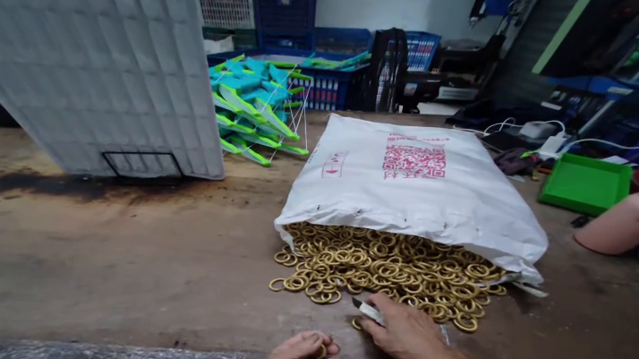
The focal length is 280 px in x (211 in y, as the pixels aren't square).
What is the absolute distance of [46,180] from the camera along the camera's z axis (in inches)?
25.62

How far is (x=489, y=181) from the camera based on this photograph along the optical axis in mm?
624

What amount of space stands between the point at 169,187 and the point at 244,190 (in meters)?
0.176

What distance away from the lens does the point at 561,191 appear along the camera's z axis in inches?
26.17

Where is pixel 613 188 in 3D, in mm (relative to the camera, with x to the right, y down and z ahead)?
(703, 35, 706)

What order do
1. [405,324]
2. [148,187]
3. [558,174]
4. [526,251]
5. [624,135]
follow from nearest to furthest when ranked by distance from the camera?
[405,324], [526,251], [148,187], [558,174], [624,135]

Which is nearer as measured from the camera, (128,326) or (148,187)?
(128,326)

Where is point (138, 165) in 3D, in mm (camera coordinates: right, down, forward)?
(-421, -41, 657)

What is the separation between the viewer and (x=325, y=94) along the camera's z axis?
4.763 feet

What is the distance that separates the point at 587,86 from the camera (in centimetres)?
81.1

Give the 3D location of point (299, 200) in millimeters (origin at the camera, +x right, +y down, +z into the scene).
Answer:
(-35, 49, 487)

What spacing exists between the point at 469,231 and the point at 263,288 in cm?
33.6

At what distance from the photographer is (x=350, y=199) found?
44.1 cm

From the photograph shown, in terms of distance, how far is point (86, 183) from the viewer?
2.134 ft

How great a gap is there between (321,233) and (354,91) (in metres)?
1.131

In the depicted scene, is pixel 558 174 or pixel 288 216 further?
pixel 558 174

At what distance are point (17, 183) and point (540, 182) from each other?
127.3cm

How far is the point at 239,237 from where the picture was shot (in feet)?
1.617

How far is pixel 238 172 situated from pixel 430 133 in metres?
0.666

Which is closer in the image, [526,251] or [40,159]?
[526,251]

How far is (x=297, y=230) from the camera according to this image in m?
0.470

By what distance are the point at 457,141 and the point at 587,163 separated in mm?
329

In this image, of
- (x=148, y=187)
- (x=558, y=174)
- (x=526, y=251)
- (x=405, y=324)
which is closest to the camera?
(x=405, y=324)
